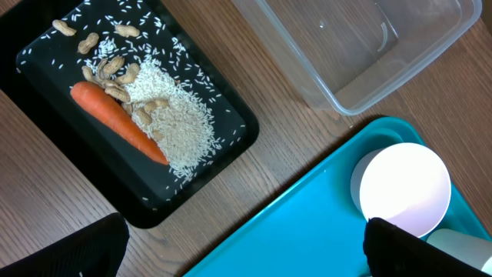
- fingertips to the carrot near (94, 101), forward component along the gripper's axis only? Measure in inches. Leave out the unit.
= 7.8
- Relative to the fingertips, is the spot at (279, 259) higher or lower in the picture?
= lower
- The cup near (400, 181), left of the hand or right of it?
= right
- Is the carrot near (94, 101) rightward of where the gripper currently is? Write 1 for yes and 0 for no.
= 0
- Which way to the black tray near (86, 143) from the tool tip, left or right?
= left
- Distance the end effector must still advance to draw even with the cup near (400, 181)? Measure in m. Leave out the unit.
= 0.203
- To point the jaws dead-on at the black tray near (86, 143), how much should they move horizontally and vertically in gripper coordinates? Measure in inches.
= 7.7 to the left, 2.6 down
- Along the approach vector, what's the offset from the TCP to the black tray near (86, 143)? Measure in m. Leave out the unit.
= 0.198
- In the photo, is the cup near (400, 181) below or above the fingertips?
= above
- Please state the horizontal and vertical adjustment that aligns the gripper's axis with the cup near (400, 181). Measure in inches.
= 8.1 to the right, 4.9 down
